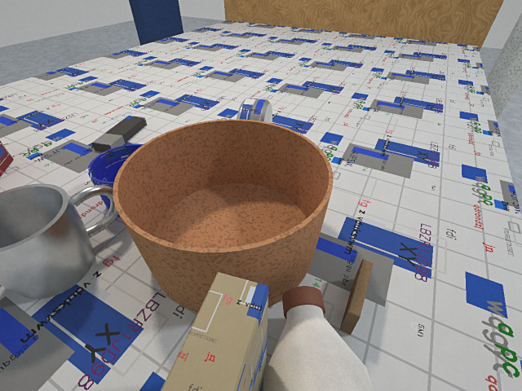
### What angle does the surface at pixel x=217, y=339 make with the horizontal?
~0 deg.

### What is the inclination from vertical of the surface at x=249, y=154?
~2 deg.

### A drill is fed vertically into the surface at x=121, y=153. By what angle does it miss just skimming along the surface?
~1 deg.

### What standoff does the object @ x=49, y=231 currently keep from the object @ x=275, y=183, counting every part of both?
~0.029 m.

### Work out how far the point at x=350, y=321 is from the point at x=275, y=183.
~0.172 m.

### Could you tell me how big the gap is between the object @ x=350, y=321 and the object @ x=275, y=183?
~0.039 m.

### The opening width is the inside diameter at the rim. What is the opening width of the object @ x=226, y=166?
~0.169 m.

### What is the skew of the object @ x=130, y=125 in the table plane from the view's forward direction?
~13 deg.

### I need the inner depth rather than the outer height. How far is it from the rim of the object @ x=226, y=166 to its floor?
~0.084 m.

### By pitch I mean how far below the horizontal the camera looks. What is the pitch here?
~42 deg.

